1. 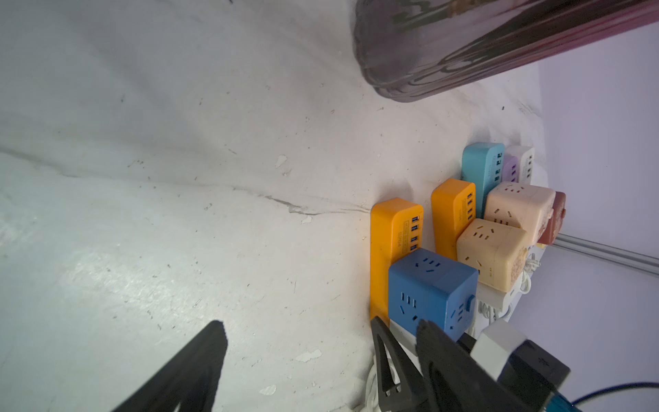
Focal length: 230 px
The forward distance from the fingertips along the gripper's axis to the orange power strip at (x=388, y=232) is 5.3 inches.
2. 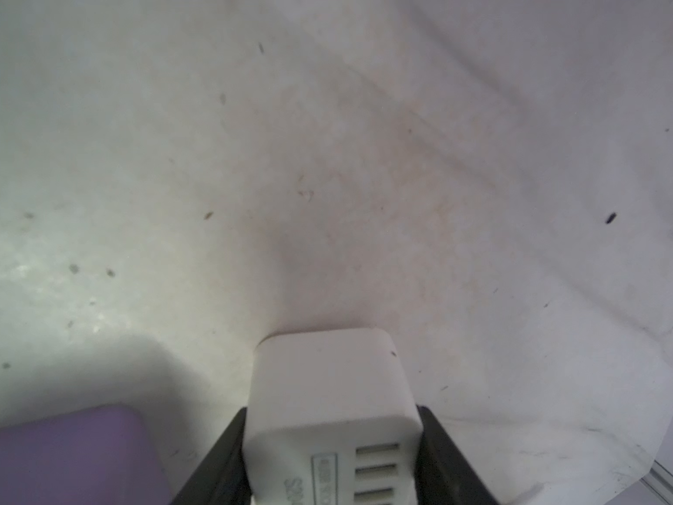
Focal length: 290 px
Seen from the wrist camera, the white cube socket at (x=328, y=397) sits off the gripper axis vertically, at 0.8 inches up.
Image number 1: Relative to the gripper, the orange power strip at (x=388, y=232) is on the right.
